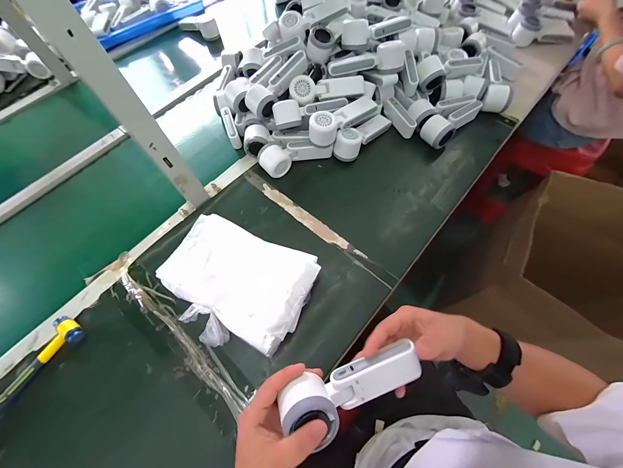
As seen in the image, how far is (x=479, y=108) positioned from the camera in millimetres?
637

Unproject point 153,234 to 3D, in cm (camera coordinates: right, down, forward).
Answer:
(-33.1, 0.0, 55.5)

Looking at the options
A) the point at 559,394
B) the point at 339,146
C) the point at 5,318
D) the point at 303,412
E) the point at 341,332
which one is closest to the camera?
the point at 303,412

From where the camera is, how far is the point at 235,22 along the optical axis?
143.6cm

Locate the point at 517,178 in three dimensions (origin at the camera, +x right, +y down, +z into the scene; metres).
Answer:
(1.045, -0.281, 1.347)

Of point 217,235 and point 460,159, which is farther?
point 460,159

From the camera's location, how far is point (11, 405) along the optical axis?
0.426 m

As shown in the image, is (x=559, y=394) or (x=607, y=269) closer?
(x=559, y=394)

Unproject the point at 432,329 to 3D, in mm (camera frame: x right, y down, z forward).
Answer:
(147, 117, 323)

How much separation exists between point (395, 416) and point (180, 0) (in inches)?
56.24

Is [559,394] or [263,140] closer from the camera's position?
[559,394]

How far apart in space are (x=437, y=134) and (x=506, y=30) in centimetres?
51.5

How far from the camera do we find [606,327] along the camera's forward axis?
39.00 inches

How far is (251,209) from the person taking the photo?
1.863 ft

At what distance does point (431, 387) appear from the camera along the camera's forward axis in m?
0.536

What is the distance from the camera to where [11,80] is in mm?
812

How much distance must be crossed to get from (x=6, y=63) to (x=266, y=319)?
3.561ft

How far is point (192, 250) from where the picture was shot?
46.4 cm

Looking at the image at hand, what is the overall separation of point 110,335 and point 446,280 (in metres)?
1.224

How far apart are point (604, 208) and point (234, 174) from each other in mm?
1025

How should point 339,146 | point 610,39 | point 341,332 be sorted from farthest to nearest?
point 610,39, point 339,146, point 341,332

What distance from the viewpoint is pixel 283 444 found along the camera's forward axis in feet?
0.818

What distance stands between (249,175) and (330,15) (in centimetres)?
42.6
